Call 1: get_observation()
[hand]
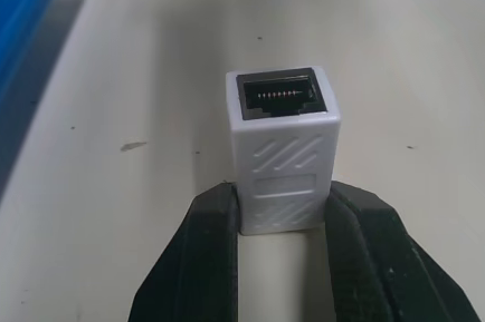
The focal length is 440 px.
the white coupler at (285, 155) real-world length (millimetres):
36
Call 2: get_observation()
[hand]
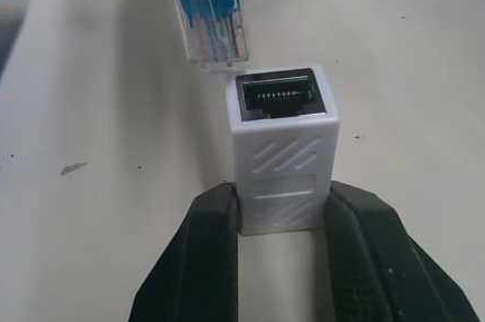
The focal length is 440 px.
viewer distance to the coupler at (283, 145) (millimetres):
84
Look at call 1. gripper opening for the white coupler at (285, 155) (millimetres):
20
